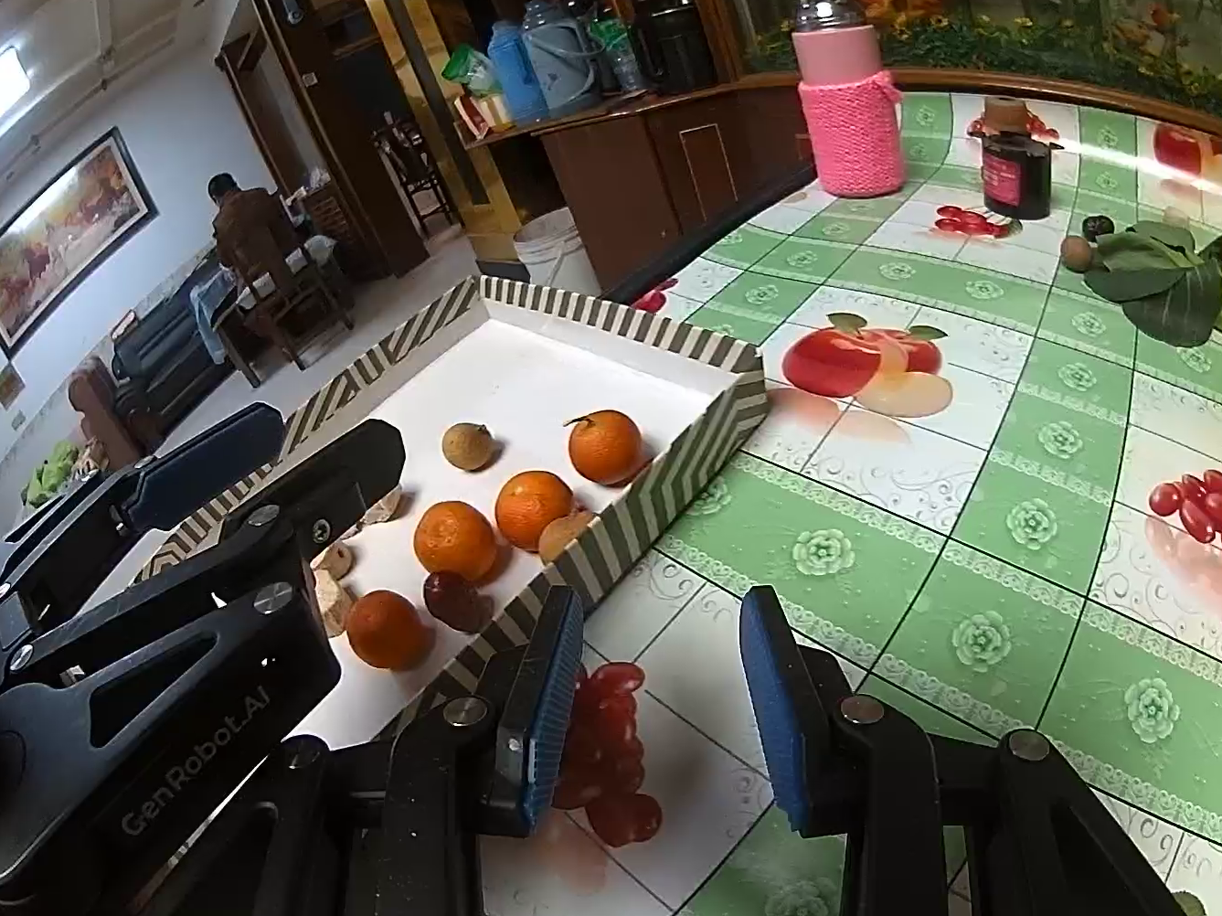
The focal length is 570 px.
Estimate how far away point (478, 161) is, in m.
1.841
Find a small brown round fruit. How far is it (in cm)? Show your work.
Pixel: (568, 536)
Edge pixels: (539, 554), (583, 510)
Span in the image = sqrt((583 - 539)^2 + (554 - 510)^2) = 62 px
Actual span: about 2.3 cm
Depth = focal length * actual span / span in the image = 570 * 2.3 / 62 = 21.1 cm
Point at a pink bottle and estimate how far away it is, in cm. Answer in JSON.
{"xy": [847, 94], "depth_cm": 34.4}
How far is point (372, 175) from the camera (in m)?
2.973
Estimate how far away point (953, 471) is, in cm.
20.3
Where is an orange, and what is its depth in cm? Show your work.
Pixel: (533, 498)
Edge pixels: (504, 535), (556, 476)
Span in the image = sqrt((556 - 504)^2 + (535 - 476)^2) = 79 px
Actual span: about 3.2 cm
Depth = focal length * actual span / span in the image = 570 * 3.2 / 79 = 23.1 cm
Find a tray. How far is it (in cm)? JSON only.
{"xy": [517, 358], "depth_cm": 33.3}
